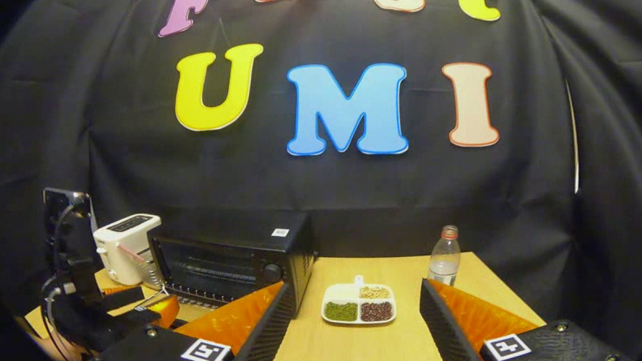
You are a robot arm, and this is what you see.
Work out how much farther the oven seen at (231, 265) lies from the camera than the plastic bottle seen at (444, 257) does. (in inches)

by 5.5 inches

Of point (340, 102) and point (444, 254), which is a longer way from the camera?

Point (340, 102) is deeper.

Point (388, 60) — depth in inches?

The camera is 25.4 inches from point (388, 60).

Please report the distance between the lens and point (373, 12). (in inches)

That's 24.8 inches.

